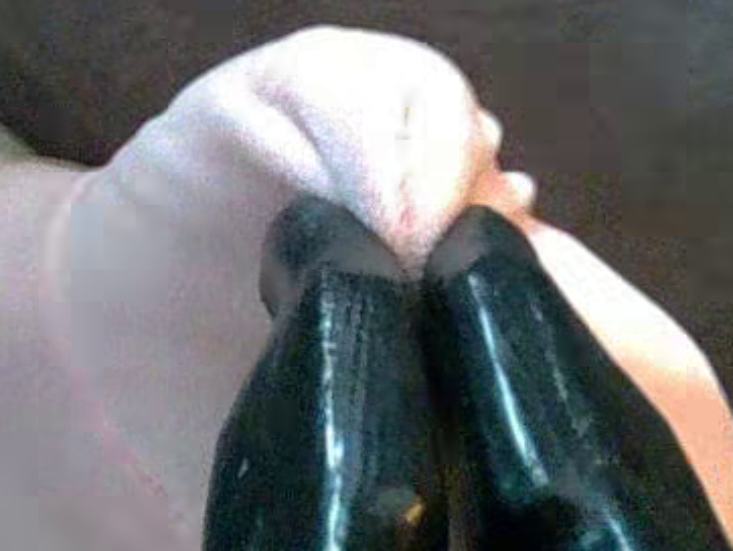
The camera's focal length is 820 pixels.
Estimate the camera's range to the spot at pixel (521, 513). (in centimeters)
6.4

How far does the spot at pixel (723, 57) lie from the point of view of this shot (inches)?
11.1

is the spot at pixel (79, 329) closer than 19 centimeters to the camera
Yes.

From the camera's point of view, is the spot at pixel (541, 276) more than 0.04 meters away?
Yes.

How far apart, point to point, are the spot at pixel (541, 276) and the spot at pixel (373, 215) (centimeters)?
2.1

